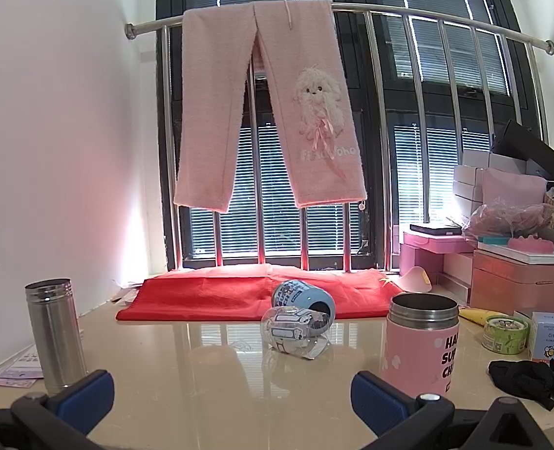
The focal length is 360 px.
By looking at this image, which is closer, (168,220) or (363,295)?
(363,295)

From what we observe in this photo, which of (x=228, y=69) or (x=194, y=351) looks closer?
(x=194, y=351)

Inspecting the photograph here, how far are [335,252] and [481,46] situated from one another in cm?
99.7

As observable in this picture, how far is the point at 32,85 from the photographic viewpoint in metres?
0.574

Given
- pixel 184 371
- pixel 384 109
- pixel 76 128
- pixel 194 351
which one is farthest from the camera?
pixel 384 109

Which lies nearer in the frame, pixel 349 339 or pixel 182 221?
pixel 349 339

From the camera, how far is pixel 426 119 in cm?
107.3

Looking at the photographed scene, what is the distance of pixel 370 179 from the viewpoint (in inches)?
44.48

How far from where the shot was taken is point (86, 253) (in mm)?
790

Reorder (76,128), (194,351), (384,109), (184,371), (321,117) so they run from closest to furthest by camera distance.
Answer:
(184,371) → (194,351) → (76,128) → (321,117) → (384,109)

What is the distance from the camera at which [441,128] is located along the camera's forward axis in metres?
1.072

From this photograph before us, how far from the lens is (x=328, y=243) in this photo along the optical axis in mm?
1153

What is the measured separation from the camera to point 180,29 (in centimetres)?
109.9

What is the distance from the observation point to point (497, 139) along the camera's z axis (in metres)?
0.975

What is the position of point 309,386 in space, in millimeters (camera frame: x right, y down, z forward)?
(44, 197, 414)

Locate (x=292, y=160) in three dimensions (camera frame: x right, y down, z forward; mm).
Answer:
(46, -182, 1007)

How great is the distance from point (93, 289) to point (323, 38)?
966mm

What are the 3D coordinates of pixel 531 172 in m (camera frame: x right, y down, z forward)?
(0.739, -0.185, 0.853)

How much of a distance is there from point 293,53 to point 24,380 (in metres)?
1.038

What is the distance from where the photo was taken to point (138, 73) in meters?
1.149

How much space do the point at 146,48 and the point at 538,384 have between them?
1414mm

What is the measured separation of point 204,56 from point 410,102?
0.651 m

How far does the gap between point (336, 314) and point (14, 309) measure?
612mm
